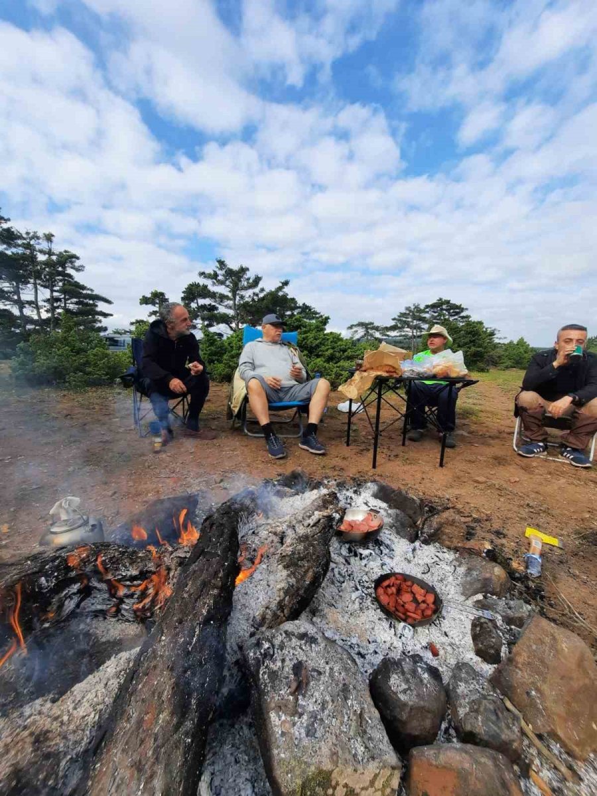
the gray rock at (x=482, y=713) est. width: 13.0 centimeters.
